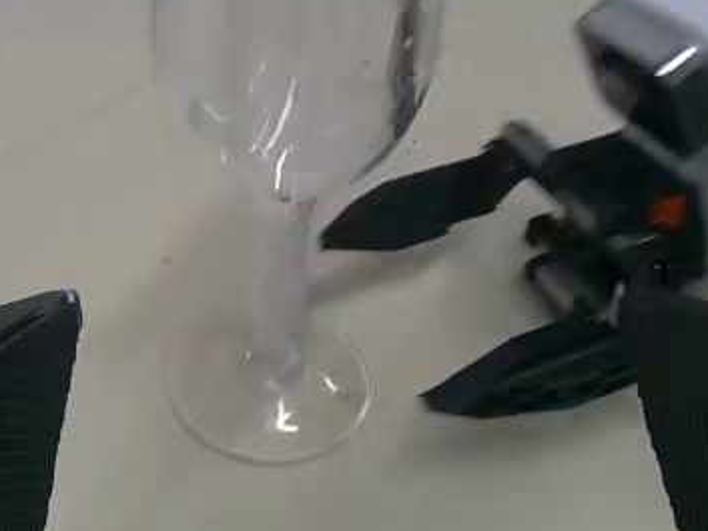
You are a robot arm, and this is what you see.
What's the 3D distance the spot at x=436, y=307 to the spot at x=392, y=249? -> 2.8 centimeters
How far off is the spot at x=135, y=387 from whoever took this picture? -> 25.6 centimeters
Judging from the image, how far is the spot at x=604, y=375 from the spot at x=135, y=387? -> 14.8 centimeters
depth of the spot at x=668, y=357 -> 9.5 centimeters
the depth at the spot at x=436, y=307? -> 30.1 centimeters
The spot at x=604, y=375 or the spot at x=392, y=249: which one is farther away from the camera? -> the spot at x=392, y=249
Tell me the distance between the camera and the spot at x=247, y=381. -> 26.3 centimeters
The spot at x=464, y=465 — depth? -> 24.6 centimeters
